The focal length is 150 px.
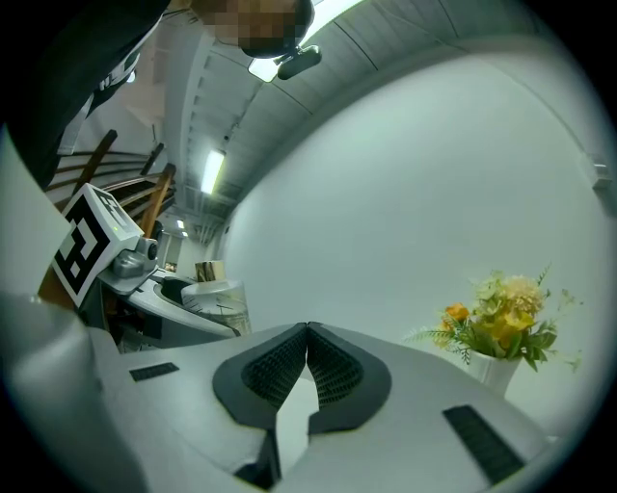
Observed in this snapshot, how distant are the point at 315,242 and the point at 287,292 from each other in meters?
0.313

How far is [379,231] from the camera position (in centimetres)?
47.1

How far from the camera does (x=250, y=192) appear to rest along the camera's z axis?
2212mm

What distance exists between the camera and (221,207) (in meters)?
3.541

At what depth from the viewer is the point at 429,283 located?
313 mm

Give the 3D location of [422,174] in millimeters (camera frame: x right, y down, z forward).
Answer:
(372, -237, 381)

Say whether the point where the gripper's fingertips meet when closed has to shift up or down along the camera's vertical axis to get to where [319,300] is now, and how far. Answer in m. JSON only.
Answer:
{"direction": "down", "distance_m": 0.176}

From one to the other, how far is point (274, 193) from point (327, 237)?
94.5cm

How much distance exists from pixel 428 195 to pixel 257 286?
1115 millimetres

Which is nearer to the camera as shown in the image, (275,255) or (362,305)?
(362,305)

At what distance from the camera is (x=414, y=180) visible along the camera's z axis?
0.403 metres

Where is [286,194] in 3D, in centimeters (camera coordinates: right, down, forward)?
(-18.7, -41.1, 111.7)

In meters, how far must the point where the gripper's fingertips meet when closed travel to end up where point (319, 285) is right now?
0.519

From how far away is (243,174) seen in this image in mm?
2550

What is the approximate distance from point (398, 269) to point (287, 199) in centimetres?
91.5

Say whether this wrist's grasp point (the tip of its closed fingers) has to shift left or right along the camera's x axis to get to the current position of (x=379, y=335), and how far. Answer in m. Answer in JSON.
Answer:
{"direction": "right", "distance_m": 0.214}

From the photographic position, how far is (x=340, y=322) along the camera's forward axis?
48.2cm

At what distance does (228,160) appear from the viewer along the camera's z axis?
2.127 meters

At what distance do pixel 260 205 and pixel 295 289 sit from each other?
1157mm

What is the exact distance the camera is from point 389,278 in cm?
40.2

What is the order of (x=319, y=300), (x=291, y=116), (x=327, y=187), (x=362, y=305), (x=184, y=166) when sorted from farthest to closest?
1. (x=184, y=166)
2. (x=291, y=116)
3. (x=327, y=187)
4. (x=319, y=300)
5. (x=362, y=305)

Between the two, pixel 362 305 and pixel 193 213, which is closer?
pixel 362 305

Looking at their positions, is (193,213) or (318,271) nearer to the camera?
(318,271)

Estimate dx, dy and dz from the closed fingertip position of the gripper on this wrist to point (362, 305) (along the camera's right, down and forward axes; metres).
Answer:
(0.180, 0.143, 0.336)

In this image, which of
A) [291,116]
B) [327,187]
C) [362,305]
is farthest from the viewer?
[291,116]

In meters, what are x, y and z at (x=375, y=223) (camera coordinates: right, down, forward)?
(0.233, -0.080, 0.489)

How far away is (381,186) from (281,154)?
5.063ft
